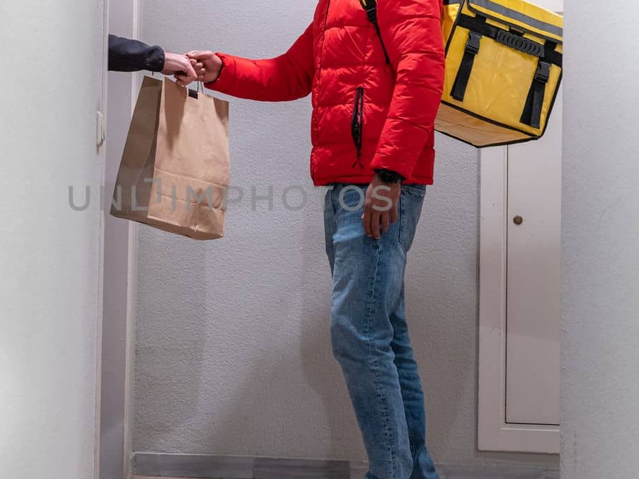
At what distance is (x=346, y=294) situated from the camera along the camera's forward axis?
2108mm

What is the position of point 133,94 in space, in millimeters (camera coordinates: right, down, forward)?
(-546, -427, 2610)

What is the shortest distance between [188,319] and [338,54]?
1049mm

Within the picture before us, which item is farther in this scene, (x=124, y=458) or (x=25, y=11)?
(x=124, y=458)

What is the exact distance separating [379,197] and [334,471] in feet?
3.68

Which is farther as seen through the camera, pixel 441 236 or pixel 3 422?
pixel 441 236

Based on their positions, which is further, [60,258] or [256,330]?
[256,330]

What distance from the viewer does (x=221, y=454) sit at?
2.81m

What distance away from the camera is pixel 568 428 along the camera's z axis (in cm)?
157

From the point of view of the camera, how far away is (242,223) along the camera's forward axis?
2.82m

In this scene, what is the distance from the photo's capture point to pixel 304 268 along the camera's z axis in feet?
9.25

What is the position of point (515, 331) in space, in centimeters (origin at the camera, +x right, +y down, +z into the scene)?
(59, 28, 285)

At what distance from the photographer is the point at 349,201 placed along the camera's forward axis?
2.15 meters

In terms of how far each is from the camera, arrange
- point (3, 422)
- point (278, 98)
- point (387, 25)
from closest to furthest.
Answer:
1. point (3, 422)
2. point (387, 25)
3. point (278, 98)

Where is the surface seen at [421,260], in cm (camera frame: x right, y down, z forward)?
(31, 6, 285)

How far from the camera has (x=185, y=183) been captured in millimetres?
2081

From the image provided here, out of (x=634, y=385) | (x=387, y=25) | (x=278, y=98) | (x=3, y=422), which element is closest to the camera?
(x=3, y=422)

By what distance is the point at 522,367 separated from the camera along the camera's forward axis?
2851 millimetres

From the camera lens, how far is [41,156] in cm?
130

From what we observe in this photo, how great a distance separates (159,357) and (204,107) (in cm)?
95

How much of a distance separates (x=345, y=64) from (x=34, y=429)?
3.92 ft

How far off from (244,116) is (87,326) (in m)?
1.23

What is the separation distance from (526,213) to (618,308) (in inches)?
57.4
